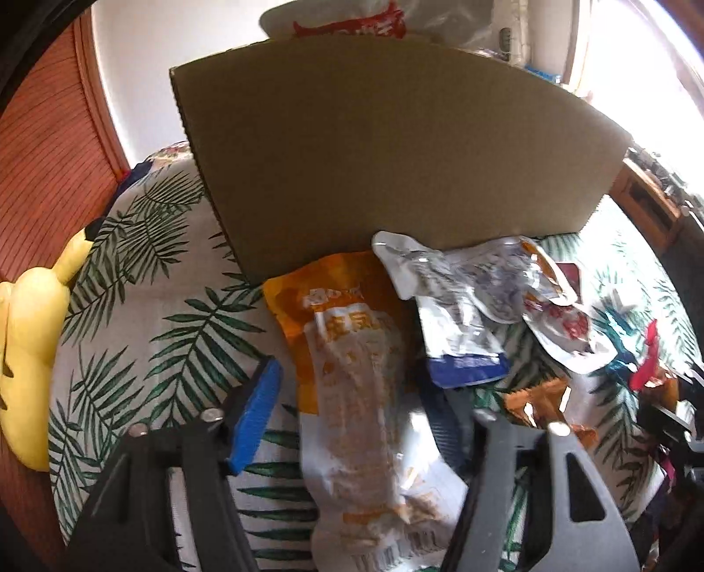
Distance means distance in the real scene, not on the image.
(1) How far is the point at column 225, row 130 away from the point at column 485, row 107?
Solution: 4.1 in
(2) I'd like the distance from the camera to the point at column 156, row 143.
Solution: 53.8 in
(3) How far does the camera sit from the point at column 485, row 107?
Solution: 3.3 in
